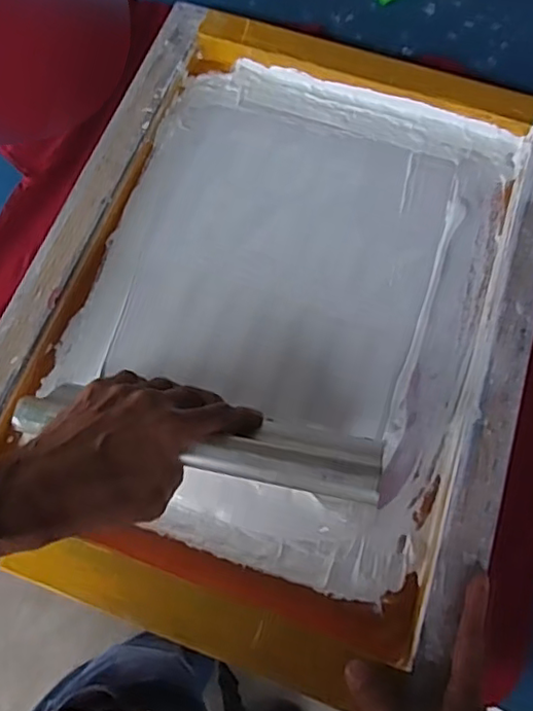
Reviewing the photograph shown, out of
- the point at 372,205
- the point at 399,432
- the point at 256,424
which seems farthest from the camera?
the point at 372,205

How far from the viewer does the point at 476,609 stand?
0.485 m

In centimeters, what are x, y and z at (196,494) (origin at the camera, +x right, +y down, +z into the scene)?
(-6.0, 11.7, 53.2)

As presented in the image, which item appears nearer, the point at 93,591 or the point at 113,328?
the point at 93,591

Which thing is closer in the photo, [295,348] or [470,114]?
[295,348]

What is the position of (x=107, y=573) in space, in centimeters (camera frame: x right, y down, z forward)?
(-12.3, 16.8, 48.8)

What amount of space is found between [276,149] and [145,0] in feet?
0.854

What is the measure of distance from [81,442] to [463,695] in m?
0.328

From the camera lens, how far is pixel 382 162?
657mm

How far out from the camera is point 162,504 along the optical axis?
0.408 metres

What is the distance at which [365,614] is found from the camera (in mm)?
513

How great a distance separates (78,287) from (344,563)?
349 mm

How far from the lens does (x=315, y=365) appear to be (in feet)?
1.927

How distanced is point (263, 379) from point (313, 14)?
0.468 meters

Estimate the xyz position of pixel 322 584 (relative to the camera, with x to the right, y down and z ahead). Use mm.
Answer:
(45, 186, 519)

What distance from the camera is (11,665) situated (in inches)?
52.58

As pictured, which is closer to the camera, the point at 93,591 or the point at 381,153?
the point at 93,591

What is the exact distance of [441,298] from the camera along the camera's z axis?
0.608m

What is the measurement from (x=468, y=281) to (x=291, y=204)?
0.195m

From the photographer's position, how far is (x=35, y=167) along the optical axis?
624 millimetres

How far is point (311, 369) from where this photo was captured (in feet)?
1.923

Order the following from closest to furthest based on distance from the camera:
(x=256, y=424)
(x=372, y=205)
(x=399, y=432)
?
1. (x=256, y=424)
2. (x=399, y=432)
3. (x=372, y=205)

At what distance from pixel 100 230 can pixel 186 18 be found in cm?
28.3
